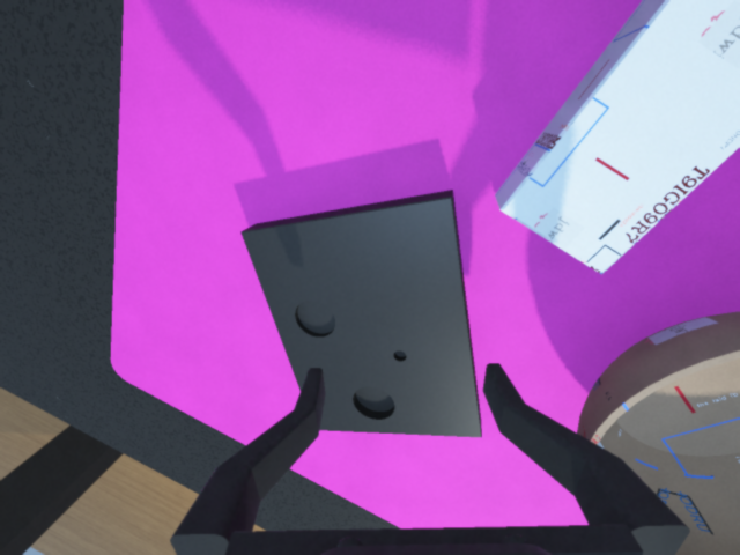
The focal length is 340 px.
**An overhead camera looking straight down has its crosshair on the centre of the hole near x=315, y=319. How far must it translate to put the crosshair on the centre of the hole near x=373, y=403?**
2.2 inches

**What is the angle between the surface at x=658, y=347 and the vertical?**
18 degrees

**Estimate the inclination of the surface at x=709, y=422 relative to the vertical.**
90 degrees

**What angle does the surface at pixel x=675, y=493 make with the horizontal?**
57 degrees

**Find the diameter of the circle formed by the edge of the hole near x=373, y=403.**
0.9 inches

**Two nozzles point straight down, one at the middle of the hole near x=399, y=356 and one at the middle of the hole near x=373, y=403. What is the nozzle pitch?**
1.4 inches

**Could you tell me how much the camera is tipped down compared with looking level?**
61 degrees

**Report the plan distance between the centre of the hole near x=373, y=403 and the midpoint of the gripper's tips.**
1.7 inches

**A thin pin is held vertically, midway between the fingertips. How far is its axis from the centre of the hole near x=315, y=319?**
1.9 inches

